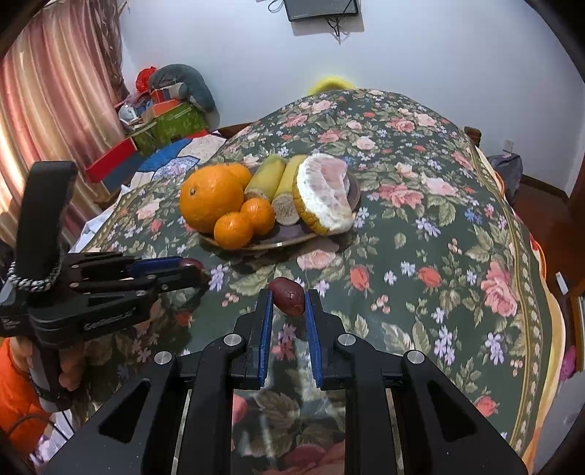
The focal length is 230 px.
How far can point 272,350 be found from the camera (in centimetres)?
14.5

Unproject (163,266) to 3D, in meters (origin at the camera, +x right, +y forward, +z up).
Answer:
(-0.111, 0.185, -0.023)

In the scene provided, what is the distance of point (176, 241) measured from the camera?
0.819ft

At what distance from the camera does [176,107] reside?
4.098ft

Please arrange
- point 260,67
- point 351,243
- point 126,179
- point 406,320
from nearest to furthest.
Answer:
point 406,320 → point 351,243 → point 126,179 → point 260,67

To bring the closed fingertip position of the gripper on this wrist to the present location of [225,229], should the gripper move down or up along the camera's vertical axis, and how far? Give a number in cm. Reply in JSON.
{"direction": "up", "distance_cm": 4.7}

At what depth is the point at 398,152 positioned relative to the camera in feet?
1.029

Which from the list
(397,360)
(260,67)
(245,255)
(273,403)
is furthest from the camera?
(260,67)

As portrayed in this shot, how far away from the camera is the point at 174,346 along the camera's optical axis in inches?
6.04

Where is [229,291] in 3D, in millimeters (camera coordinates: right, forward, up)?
(-50, 193, -43)

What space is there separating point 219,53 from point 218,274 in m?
1.641

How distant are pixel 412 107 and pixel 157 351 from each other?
653 mm

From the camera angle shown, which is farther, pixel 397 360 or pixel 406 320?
pixel 406 320

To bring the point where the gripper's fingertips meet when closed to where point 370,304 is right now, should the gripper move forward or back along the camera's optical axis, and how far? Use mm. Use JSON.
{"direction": "forward", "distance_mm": 25}

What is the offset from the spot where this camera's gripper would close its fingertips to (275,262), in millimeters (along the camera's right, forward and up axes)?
(-10, 73, 18)

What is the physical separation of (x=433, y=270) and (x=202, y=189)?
215 mm

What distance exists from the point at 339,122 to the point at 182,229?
1.230ft

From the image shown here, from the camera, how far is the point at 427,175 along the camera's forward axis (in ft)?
0.870

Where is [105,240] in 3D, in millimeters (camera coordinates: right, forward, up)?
(-353, 339, 3)

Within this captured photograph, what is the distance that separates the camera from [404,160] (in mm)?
291

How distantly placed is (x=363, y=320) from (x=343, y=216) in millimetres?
84

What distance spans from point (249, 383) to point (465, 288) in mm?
192

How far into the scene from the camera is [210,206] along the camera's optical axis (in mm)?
191

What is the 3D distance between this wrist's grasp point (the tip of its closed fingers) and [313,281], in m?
0.052

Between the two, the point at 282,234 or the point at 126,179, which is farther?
the point at 126,179

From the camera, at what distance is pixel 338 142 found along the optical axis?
14.49 inches

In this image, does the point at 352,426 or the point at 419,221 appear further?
the point at 419,221
